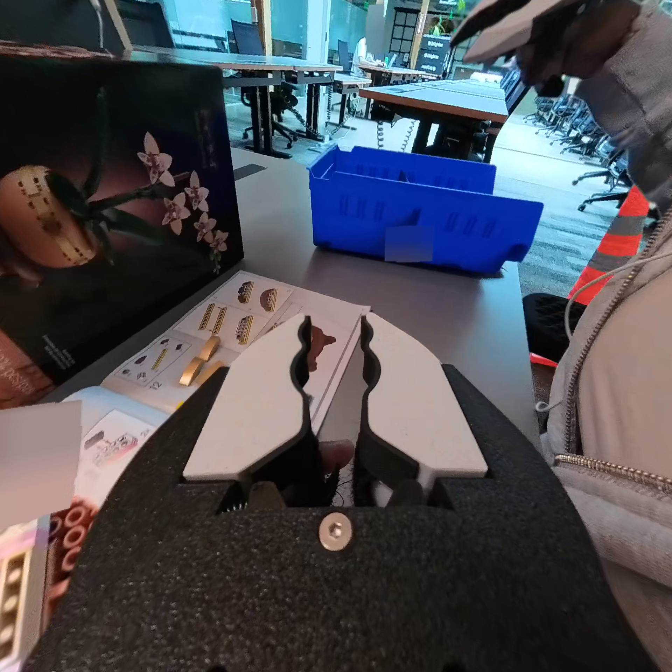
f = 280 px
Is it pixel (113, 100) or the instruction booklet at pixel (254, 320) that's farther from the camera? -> The instruction booklet at pixel (254, 320).
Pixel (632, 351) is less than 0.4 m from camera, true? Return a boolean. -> True
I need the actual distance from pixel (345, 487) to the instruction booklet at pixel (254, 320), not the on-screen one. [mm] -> Around 187 mm.
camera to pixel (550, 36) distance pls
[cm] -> Around 26.7 cm.
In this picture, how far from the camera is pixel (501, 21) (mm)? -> Around 261 mm.
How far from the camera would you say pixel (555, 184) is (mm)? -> Around 3353 mm.
